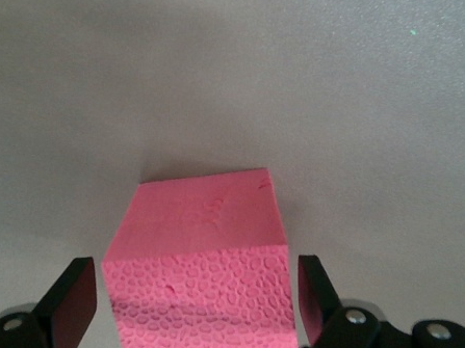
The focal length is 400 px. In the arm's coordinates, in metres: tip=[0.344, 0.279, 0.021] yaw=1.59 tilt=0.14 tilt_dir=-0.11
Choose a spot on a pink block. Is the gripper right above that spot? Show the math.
Pink block: pixel (196, 273)
Spot straight below the gripper: (196, 268)
Error right in the picture ≈ 0.002 m
Error up in the picture ≈ 0.024 m
Picture right, in the arm's axes = (cos(yaw), sin(yaw)) = (cos(1.59), sin(1.59)) = (-0.019, 1.000)
Picture up, in the arm's axes = (-sin(yaw), cos(yaw)) = (-1.000, -0.019)
Move = error right * picture right + error up * picture up = 0.002 * (-0.019, 1.000) + 0.024 * (-1.000, -0.019) = (-0.024, 0.002) m
Goal = tip + move = (0.344, 0.279) + (-0.024, 0.002) = (0.320, 0.281) m
Distance to move = sqrt((-0.024)^2 + 0.002^2) = 0.024 m
Lined up (within 0.02 m)? 0.024 >= 0.02, so no
